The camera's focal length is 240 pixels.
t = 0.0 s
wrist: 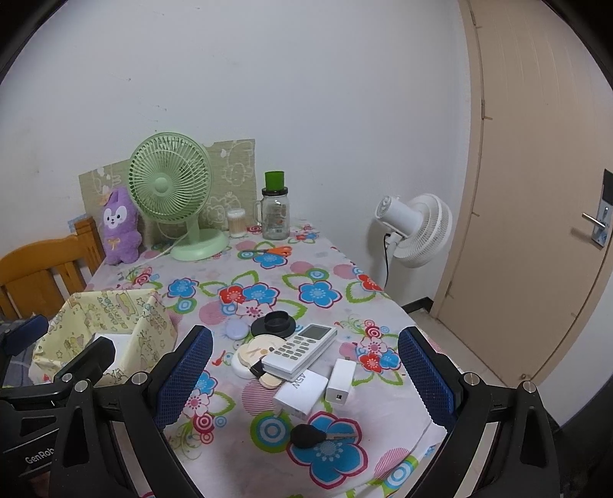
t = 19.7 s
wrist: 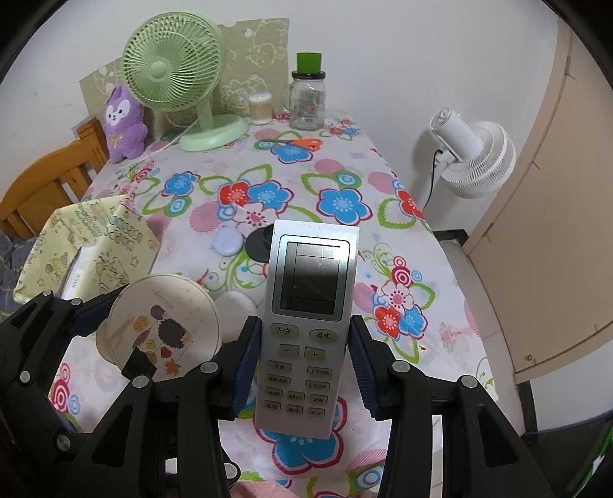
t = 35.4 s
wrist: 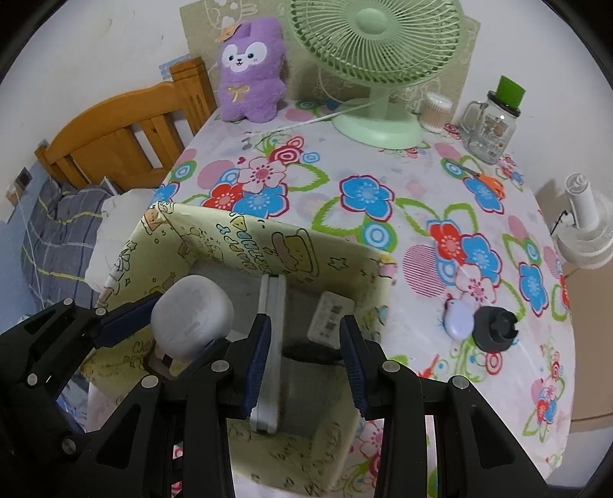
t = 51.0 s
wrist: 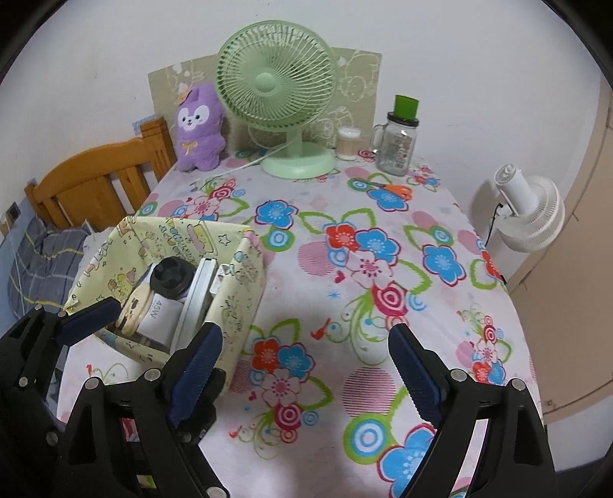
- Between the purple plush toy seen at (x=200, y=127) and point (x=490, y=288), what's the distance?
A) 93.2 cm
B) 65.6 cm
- B
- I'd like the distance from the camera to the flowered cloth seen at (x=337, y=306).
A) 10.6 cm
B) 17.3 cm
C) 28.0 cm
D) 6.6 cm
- C
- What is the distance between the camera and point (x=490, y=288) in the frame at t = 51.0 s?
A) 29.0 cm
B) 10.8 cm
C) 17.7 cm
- A
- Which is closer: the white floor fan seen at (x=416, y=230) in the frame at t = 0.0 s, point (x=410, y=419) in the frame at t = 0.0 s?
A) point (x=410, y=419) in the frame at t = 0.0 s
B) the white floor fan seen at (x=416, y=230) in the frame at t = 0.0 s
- A
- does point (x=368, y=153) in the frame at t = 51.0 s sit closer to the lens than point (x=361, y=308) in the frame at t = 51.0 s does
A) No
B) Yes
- A
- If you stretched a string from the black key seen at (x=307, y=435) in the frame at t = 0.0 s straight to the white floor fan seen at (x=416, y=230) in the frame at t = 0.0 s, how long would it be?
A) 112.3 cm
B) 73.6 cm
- B
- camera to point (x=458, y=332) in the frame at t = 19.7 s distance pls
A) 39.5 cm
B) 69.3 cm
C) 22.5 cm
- C
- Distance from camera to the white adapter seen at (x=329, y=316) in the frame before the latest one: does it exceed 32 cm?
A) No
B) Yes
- A
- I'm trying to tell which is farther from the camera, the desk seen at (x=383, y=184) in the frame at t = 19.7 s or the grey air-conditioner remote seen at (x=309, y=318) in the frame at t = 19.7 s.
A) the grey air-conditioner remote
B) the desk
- B
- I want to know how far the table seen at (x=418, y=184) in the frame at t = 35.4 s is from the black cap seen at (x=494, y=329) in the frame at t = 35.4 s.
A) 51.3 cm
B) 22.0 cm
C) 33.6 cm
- B
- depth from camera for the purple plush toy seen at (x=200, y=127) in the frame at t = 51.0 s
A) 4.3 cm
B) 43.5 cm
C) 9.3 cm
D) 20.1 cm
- B
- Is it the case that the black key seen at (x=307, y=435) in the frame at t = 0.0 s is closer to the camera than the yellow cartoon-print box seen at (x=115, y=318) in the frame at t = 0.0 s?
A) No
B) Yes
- B
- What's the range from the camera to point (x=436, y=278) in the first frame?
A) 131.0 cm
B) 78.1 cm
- A
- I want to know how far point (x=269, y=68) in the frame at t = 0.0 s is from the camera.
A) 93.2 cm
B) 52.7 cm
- B
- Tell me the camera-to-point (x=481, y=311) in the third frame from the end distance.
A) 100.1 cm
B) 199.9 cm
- A
